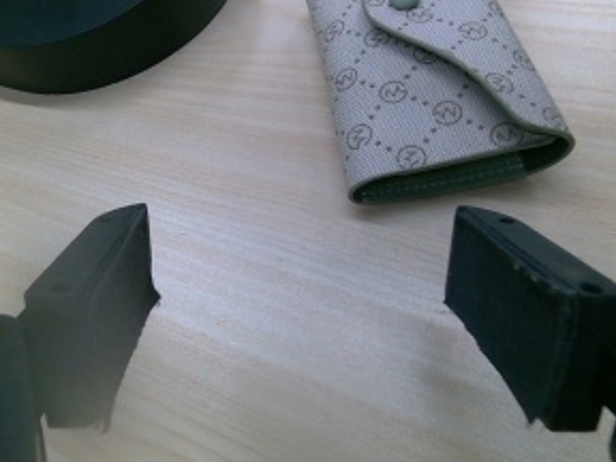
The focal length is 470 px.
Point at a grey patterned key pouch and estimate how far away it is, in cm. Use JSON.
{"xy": [435, 67], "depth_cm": 14.5}
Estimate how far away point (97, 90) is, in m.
0.212
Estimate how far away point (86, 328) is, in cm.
6.7
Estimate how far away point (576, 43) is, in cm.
16.5
